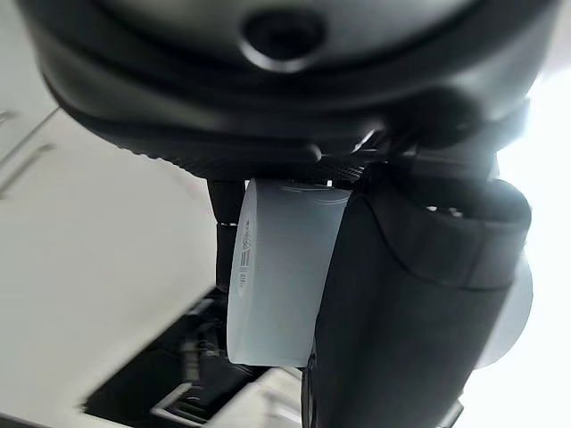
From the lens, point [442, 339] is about 62 millimeters away.
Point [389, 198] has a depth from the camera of 61 millimeters.
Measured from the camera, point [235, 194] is 130 millimeters away.
